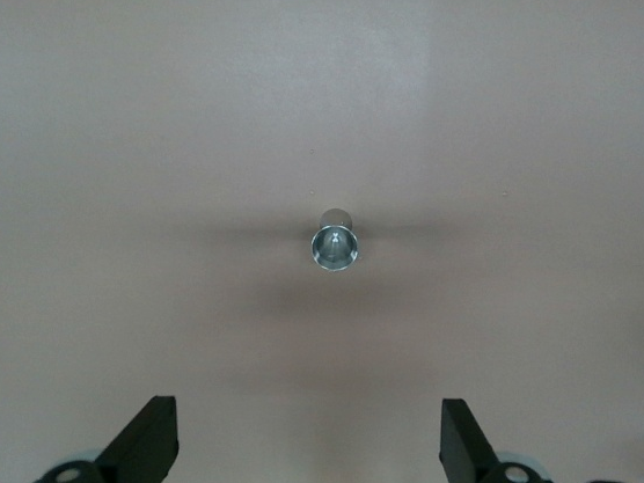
> Along the viewing direction, how far away is pixel (110,396) in metres?
0.638
> Along the viewing direction, how far away is pixel (401,312) in metres?
0.596
> Along the viewing direction, how far away is pixel (234,238) in metres?
0.574
> Along the viewing direction, how far away is pixel (198,158) in metres?
0.548
> Along the viewing direction, how far away is pixel (192,478) in metres?
0.672
> Along the viewing direction, how far away is pixel (199,149) in metres?
0.545
